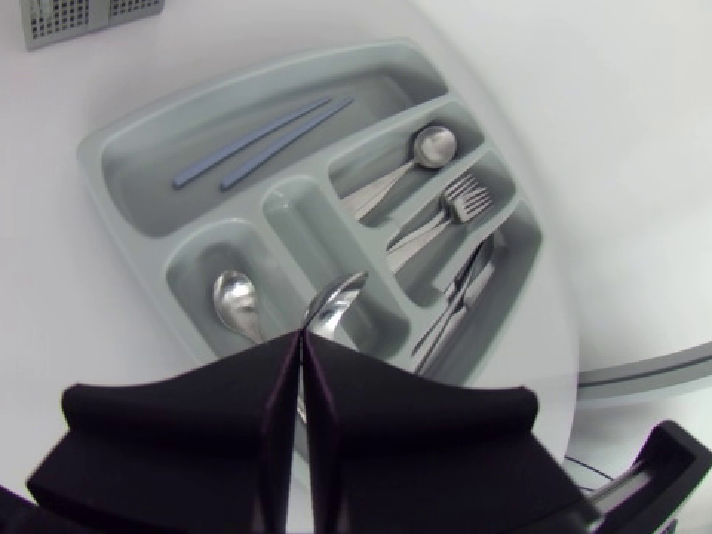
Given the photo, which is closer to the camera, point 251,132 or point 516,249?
point 251,132

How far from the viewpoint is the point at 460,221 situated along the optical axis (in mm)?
340

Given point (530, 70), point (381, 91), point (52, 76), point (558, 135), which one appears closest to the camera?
point (52, 76)

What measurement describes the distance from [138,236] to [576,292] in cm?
79.2

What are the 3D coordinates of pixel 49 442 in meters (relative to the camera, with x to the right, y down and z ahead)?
(-0.168, 0.107, 0.112)

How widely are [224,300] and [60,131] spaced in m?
0.17

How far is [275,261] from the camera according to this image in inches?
7.21

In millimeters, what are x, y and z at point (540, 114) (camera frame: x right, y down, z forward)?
(355, -271, 515)

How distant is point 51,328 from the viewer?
0.13 meters

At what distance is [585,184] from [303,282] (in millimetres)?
604

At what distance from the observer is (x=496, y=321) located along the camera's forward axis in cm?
27.6

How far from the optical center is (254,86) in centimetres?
21.1

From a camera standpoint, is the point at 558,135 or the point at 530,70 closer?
the point at 530,70

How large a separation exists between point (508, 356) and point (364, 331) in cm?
21.6

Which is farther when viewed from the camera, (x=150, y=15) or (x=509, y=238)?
(x=509, y=238)

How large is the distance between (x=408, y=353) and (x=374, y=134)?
0.16m

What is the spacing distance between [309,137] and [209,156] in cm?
9.1

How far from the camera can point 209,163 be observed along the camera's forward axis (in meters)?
0.21

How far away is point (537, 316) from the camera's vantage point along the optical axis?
1.365ft

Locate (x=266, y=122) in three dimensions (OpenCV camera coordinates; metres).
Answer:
(-0.070, -0.117, 0.248)

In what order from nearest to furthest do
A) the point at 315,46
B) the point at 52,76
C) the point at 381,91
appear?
the point at 52,76 < the point at 315,46 < the point at 381,91

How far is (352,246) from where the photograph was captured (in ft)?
0.70

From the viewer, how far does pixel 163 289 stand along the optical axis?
0.490 feet
